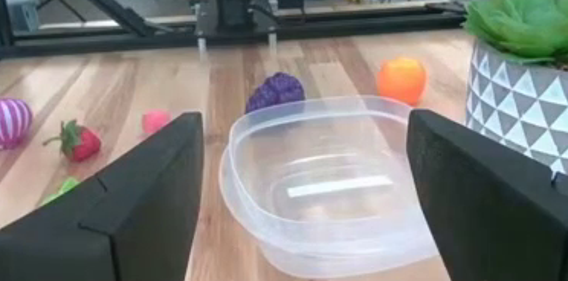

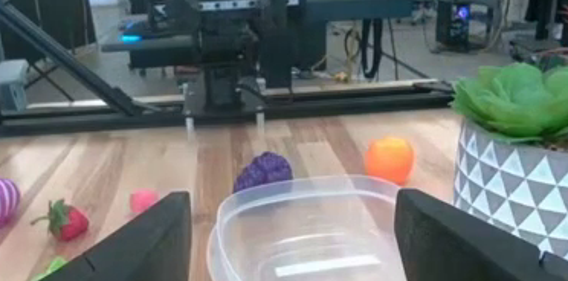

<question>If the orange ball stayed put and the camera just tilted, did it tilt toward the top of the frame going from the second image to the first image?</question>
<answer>No.</answer>
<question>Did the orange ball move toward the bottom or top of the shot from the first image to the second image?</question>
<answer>Bottom.</answer>
